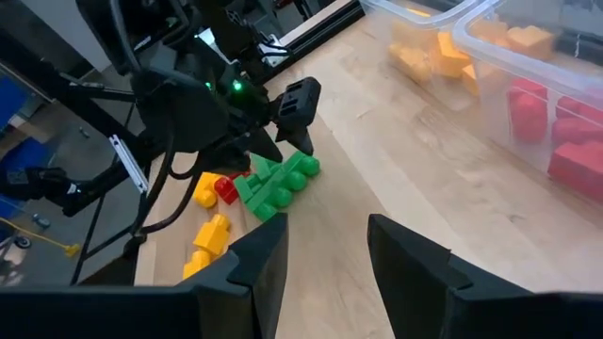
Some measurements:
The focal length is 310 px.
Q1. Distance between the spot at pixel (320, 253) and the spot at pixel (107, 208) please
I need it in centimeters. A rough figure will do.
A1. 310

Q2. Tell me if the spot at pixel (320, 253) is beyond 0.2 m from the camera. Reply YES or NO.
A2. YES.

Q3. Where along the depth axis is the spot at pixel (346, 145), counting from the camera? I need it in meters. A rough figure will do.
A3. 0.48

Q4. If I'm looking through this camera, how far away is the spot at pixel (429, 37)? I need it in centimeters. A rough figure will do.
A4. 36

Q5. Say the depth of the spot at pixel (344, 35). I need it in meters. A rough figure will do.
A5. 0.72

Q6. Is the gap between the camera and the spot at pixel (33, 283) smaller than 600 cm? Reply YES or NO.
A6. YES.

